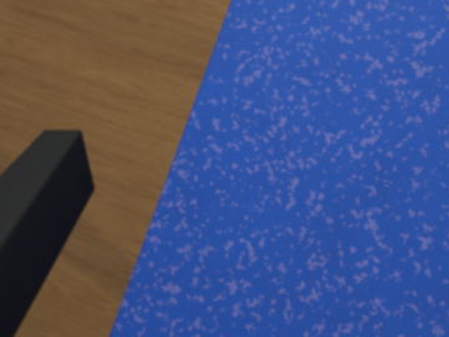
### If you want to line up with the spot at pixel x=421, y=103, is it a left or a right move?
right

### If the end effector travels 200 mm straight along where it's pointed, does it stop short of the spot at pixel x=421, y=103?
yes

